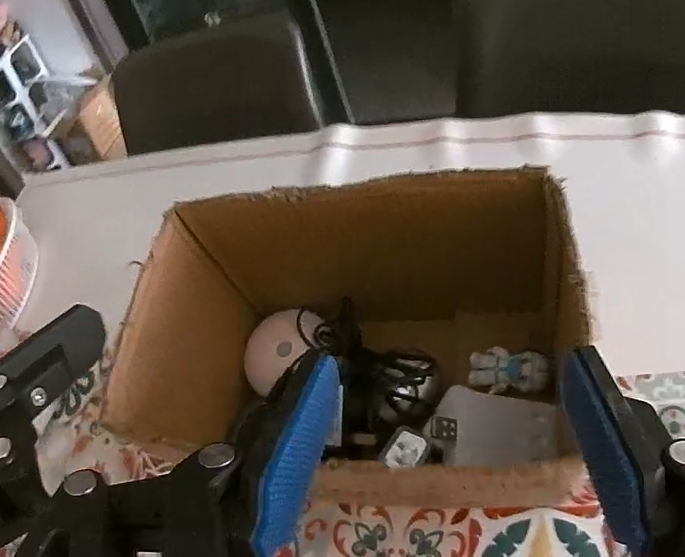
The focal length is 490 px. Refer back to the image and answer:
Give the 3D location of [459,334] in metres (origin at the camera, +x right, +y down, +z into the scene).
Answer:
(0.082, 0.041, 0.343)

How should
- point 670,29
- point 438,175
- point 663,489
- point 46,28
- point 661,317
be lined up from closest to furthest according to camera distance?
point 663,489 → point 438,175 → point 661,317 → point 670,29 → point 46,28

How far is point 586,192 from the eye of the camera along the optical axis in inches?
15.56

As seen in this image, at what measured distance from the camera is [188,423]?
295mm

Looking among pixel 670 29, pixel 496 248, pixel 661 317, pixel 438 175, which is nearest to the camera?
pixel 438 175

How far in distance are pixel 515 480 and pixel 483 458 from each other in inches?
3.69

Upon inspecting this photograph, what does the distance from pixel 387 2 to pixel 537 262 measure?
8.284ft

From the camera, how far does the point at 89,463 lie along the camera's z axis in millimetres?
393

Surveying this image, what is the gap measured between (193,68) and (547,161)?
0.48m

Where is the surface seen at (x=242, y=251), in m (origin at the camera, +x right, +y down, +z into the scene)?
(-0.068, -0.017, 0.326)

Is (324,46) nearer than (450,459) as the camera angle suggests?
No

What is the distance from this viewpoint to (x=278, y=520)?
7.4 cm

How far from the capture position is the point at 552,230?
0.24m

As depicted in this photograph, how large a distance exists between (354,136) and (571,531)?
44.2 centimetres

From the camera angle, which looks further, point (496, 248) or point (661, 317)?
point (661, 317)

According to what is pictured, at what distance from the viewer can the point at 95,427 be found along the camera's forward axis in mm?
414

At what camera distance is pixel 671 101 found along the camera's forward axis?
1.683ft

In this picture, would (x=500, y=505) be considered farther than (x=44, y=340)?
Yes

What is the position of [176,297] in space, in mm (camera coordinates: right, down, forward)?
(-106, 13, 299)

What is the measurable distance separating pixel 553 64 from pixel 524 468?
57.3 centimetres

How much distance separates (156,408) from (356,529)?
14.8cm

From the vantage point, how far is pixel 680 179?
1.207ft

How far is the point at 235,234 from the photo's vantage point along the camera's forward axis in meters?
0.31
